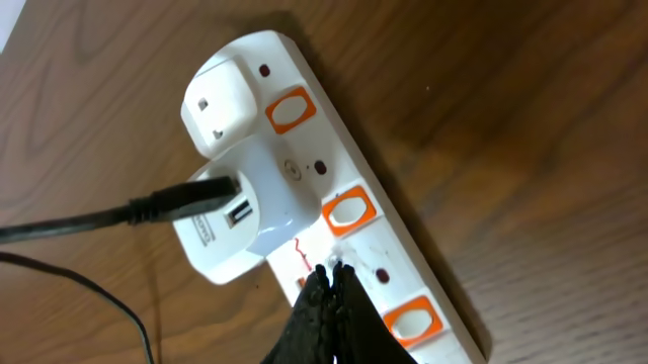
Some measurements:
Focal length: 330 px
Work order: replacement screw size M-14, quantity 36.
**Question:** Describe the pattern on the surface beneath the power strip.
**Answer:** It has a brown wood-grain pattern with darker wavy streaks.

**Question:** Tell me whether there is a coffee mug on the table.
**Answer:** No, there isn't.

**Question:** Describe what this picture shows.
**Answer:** A white power strip with orange-framed switches lies on a brown wooden surface, with white plugs and a black cable attached and a dark gripper at the bottom edge.

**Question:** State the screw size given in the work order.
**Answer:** The screw size given is M-14.

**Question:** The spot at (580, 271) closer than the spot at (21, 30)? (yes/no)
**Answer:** yes

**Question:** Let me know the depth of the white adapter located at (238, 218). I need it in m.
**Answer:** 0.128 m

